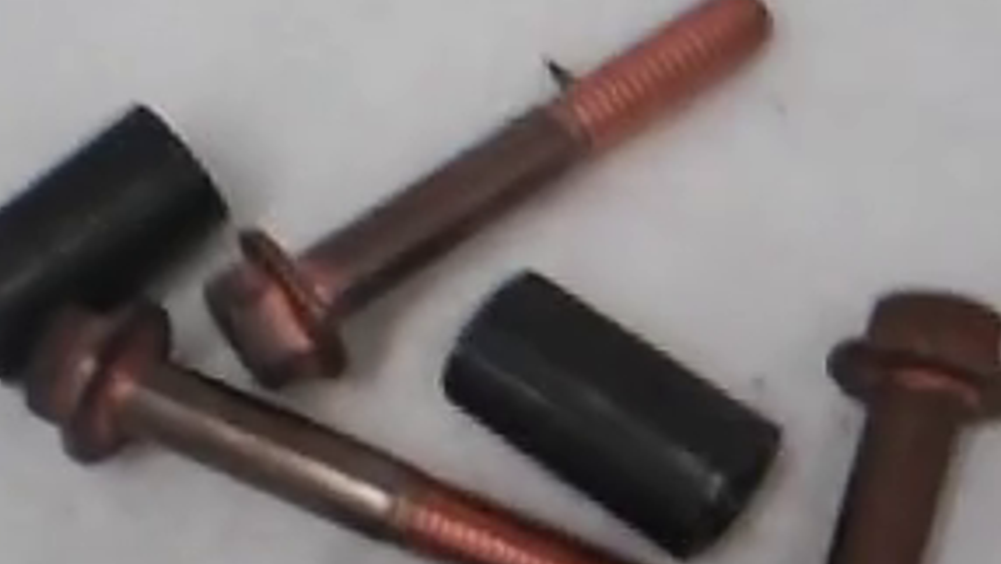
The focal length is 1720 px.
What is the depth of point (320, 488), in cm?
18.5
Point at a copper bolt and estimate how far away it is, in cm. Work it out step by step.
Location: (281, 303)
Endpoints: (228, 336), (696, 97)
Apparent size = sqrt((696 - 228)**2 + (336 - 97)**2) = 525 px
Actual size ~ 6.2 cm
Depth = focal length * actual size / apparent size = 1720 * 6.2 / 525 = 20.3 cm
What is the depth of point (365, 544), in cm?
19.1
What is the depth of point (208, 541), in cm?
19.3
